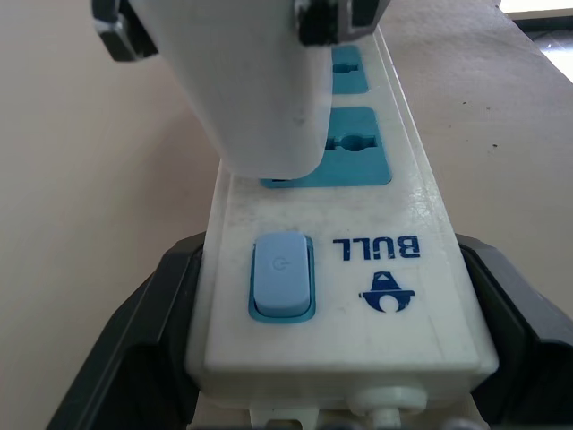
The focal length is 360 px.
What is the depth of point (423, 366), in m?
0.06
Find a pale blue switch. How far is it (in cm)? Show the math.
Position in the image: (281, 277)
Edges: (278, 232), (283, 317)
Span in pixels = √((283 - 278)² + (317 - 232)²) = 85 px
Real span ≈ 1.8 cm
Distance = focal length · real span / span in pixels = 360 · 1.8 / 85 = 7.6 cm
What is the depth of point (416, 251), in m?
0.08
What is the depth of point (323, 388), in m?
0.07
